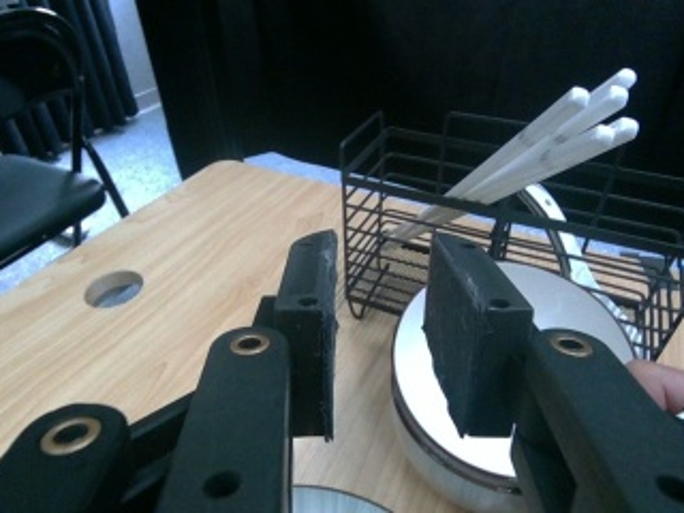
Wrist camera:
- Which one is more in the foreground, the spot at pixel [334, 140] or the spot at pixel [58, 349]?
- The spot at pixel [58, 349].
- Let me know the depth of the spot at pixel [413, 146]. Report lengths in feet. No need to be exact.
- 4 ft.
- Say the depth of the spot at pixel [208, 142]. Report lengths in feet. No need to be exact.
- 5 ft.
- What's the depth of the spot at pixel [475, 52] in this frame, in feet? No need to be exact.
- 4 ft.
